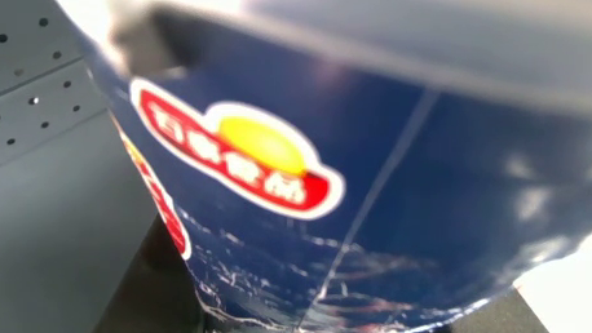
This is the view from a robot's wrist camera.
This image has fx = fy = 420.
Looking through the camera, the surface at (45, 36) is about 25.0 centimeters away.
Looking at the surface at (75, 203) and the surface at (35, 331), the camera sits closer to the surface at (35, 331).
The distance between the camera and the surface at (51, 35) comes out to 25.2 centimeters.
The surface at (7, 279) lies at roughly 23.6 centimeters from the camera.
